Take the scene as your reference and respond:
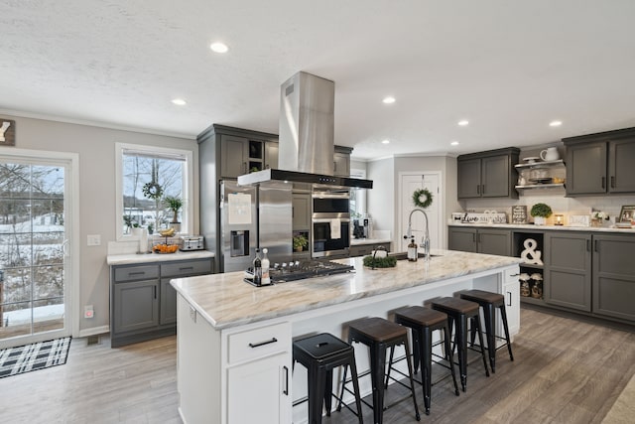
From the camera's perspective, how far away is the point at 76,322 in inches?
144

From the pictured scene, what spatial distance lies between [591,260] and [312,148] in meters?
4.03

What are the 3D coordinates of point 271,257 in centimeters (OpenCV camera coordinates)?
(-59, 58, 415)

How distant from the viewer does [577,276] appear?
14.0 ft

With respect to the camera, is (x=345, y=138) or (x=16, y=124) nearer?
(x=16, y=124)

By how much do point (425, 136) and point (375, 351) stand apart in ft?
10.9

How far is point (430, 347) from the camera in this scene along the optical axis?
2.30 meters

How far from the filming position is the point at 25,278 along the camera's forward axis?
3492mm

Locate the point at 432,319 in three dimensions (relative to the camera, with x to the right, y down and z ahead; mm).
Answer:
(828, 774, 2348)

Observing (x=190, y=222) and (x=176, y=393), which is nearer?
(x=176, y=393)

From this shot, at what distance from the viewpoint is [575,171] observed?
175 inches

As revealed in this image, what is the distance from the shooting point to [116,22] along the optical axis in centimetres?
181

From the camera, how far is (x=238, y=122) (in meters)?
3.79

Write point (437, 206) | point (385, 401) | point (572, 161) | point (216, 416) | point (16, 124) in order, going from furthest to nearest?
point (437, 206), point (572, 161), point (16, 124), point (385, 401), point (216, 416)

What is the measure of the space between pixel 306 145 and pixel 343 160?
2.74 m

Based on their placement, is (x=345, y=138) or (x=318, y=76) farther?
(x=345, y=138)

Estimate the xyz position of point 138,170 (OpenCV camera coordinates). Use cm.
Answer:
(-225, -52, 409)

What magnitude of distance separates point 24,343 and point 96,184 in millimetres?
1826

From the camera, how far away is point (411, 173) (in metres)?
5.88

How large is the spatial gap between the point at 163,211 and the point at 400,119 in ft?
10.4

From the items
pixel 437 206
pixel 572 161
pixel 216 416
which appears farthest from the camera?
pixel 437 206

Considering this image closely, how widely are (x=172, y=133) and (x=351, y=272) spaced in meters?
3.07

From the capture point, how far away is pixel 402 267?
2.85 meters
